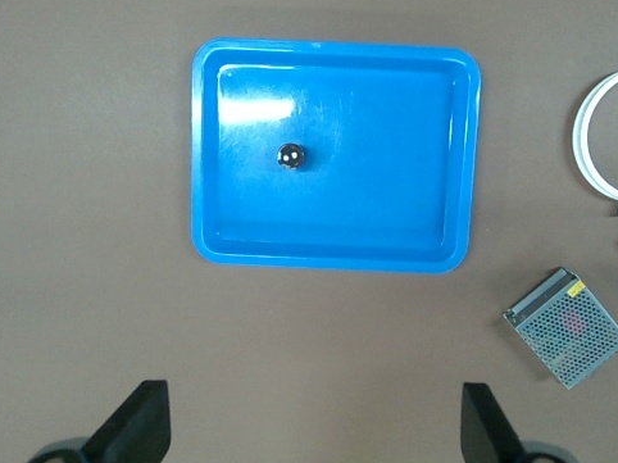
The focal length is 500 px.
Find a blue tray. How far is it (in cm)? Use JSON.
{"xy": [381, 119], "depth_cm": 60.6}
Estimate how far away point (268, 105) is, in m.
0.601
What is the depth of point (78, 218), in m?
0.622
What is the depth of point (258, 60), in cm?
58.5
